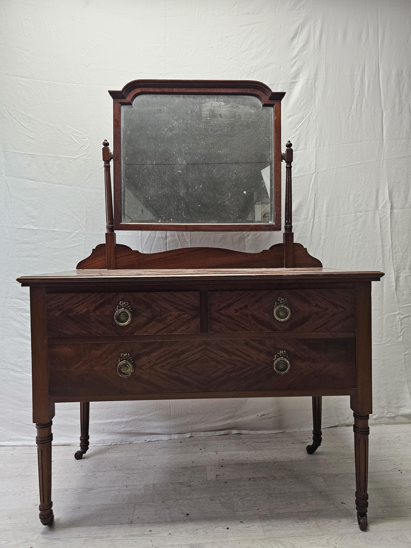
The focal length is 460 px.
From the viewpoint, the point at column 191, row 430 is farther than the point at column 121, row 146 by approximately 0.25 m.
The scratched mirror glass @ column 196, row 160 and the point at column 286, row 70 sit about 0.55 m from each other.
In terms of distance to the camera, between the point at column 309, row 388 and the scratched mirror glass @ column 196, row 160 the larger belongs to the scratched mirror glass @ column 196, row 160.
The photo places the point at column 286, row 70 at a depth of 1.74 m.
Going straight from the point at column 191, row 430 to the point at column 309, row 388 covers 0.73 m.
